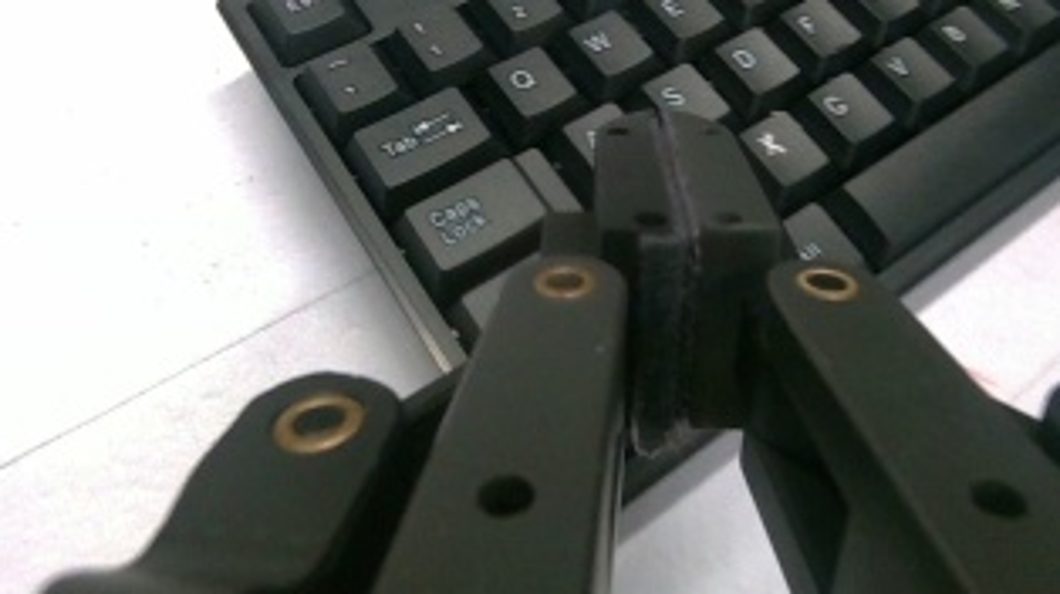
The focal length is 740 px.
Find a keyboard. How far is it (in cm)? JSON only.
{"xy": [919, 5], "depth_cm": 16.8}
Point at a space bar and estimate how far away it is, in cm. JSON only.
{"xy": [970, 150], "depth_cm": 14.8}
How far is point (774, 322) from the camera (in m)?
0.07
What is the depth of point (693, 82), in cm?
14.6
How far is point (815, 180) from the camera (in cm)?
14.1
